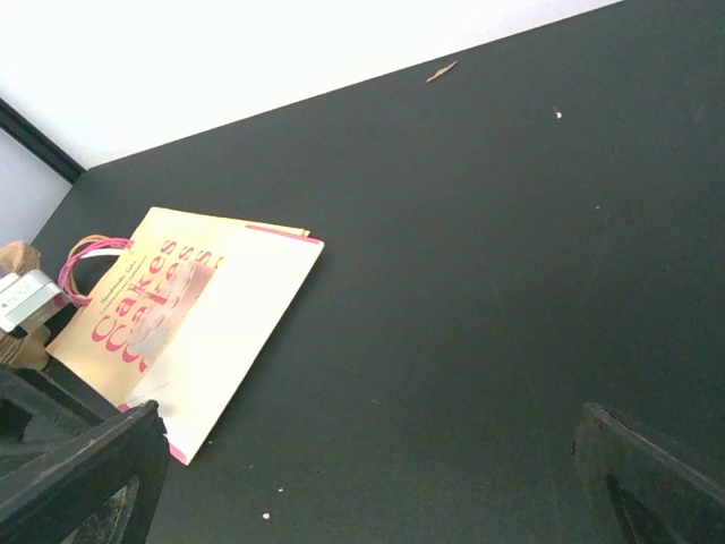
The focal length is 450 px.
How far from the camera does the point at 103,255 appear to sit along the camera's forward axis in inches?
22.86

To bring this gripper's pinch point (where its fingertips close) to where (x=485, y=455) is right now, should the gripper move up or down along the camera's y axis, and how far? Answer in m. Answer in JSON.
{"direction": "down", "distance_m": 0.069}

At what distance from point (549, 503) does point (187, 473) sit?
9.87 inches

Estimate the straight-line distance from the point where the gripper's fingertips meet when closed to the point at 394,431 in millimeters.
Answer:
197

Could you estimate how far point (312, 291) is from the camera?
15.01 inches

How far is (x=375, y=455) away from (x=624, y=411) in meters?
0.143

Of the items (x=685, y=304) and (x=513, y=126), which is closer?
(x=685, y=304)

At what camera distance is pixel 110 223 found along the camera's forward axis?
633 mm

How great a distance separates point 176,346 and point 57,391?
99 millimetres

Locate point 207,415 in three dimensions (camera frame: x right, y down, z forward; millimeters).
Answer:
(-118, 112, 348)

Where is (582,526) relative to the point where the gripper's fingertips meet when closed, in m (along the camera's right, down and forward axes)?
(0.106, 0.089, 0.117)

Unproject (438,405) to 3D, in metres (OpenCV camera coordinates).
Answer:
(0.051, 0.082, 0.277)

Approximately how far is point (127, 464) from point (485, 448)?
216 mm

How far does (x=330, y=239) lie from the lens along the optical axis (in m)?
0.409

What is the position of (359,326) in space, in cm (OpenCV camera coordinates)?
(0.1, 4.1, 33.8)

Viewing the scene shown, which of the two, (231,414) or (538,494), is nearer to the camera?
(538,494)

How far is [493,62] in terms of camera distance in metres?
0.461

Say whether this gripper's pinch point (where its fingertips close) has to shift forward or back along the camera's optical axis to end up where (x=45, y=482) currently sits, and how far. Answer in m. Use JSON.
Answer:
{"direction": "back", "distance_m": 0.032}

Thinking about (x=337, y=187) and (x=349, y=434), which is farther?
(x=337, y=187)

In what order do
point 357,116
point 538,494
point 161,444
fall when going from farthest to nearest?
point 357,116 > point 538,494 > point 161,444

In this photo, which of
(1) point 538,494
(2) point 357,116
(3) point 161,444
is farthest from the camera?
(2) point 357,116

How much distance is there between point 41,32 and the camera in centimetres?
61.8

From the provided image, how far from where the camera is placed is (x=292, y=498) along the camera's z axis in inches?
11.13

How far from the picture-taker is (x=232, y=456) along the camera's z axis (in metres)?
0.320

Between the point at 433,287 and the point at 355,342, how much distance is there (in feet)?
0.234

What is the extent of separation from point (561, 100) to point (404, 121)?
5.98 inches

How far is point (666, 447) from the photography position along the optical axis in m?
0.073
